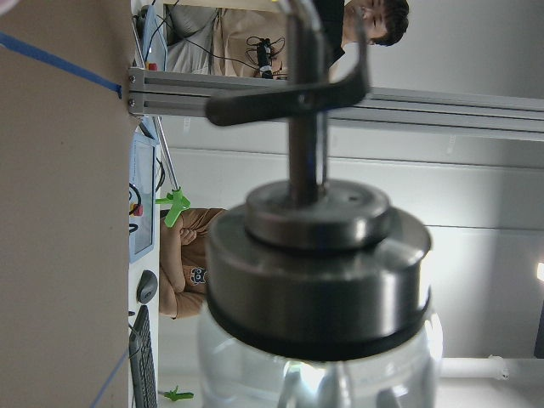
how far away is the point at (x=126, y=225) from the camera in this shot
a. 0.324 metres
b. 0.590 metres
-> b.
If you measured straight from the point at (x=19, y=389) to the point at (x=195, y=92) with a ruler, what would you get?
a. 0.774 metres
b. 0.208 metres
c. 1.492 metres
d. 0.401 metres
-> d.
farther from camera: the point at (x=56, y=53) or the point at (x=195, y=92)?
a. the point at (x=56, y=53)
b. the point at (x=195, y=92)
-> b.
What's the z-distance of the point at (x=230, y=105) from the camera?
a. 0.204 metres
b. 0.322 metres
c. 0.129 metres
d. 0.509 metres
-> a.
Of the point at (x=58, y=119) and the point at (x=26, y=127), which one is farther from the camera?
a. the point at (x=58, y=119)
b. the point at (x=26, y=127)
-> a.
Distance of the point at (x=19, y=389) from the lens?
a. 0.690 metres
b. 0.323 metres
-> b.
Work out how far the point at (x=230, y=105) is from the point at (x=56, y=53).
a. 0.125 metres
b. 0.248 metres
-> b.
